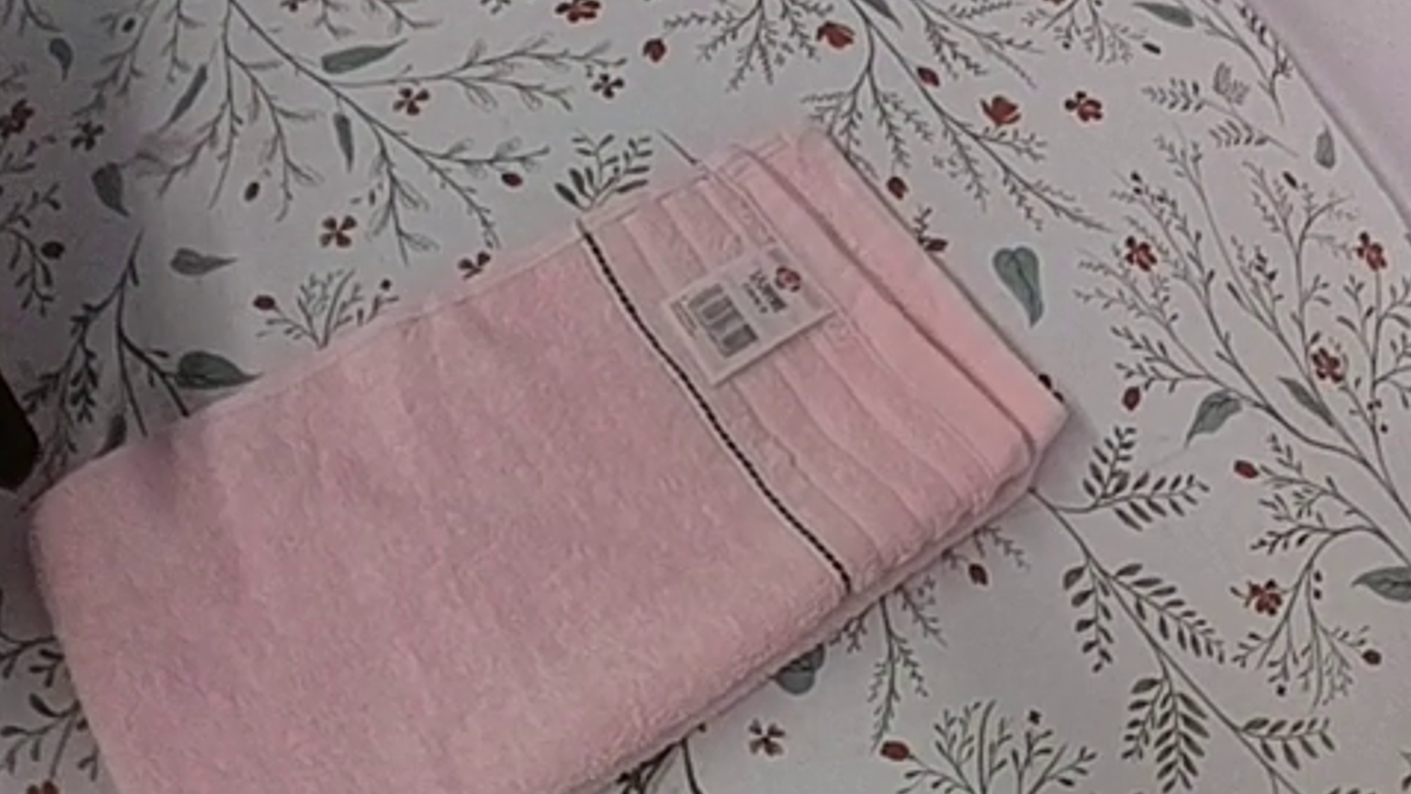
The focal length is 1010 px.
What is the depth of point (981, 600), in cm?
30.4
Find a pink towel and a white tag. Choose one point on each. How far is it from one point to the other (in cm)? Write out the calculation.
Pink towel: at (402, 594), depth: about 26.0 cm
White tag: at (745, 311), depth: about 31.2 cm
Offset across the image: about 12.4 cm
Depth offset = 31.2 - 26.0 = 5.2 cm
Distance = sqrt(offset across the image^2 + depth offset^2) = sqrt(12.4^2 + 5.2^2) = 13.4 cm
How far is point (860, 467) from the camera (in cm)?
29.5
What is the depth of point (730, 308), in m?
0.312
